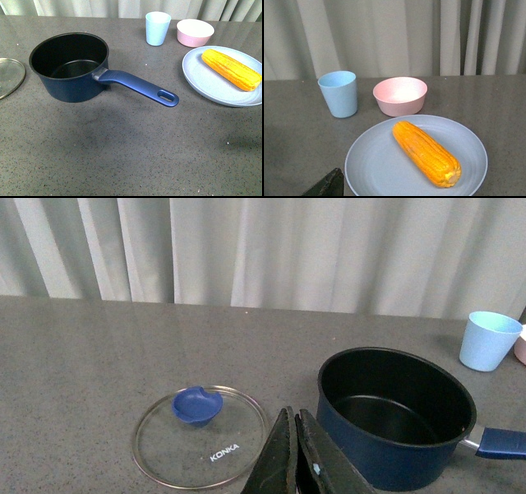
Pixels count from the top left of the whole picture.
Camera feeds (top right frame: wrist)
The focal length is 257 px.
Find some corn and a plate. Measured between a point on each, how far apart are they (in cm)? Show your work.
Corn: pixel (426, 153), depth ≈ 38.7 cm
Plate: pixel (388, 178), depth ≈ 39.9 cm
Offset in the image plane ≈ 7.2 cm
Depth offset = 39.9 - 38.7 = 1.2 cm
Straight-line distance = sqrt(offset in the image plane^2 + depth offset^2) = sqrt(7.2^2 + 1.2^2) = 7.3 cm
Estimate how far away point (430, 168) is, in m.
0.374
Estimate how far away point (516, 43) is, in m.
0.683
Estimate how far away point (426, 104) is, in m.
0.601
